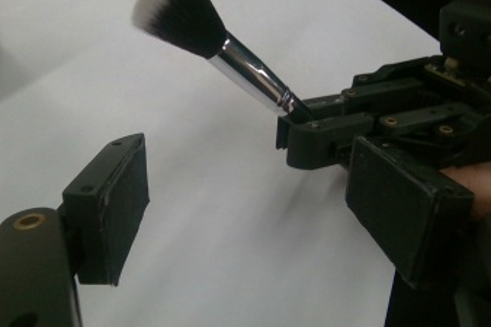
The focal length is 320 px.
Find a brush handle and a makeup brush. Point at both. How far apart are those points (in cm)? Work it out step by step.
Brush handle: pixel (234, 61), depth ≈ 12.0 cm
Makeup brush: pixel (175, 12), depth ≈ 10.1 cm
Difference across the image ≈ 2.3 cm
Depth difference = 12.0 - 10.1 = 1.9 cm
Distance = √(difference across the image² + depth difference²) = √(2.3² + 1.9²) = 3.0 cm
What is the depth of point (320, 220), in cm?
22.7
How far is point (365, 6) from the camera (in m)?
0.392
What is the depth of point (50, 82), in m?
0.209
